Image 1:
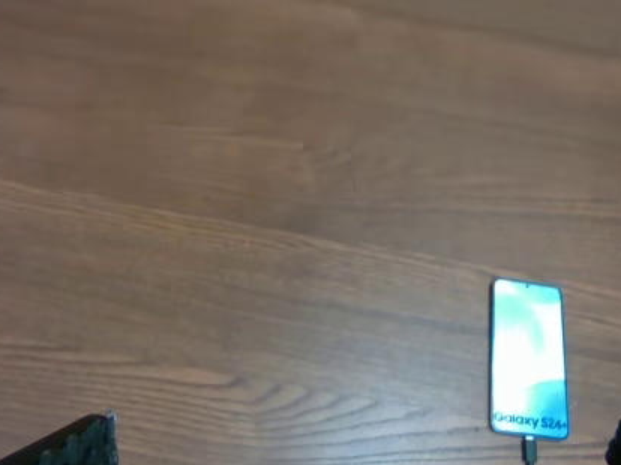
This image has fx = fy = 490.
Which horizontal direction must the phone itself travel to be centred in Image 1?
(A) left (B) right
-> A
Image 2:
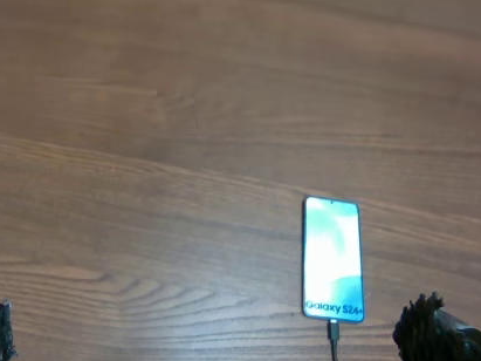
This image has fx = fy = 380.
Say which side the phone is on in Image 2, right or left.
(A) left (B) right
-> B
